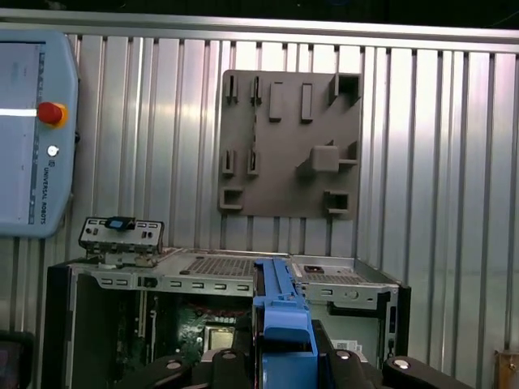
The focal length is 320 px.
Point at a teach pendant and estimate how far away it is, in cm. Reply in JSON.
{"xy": [32, 130], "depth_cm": 44.9}
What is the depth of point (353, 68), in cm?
48.8
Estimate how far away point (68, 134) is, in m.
0.443
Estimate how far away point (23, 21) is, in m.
0.488
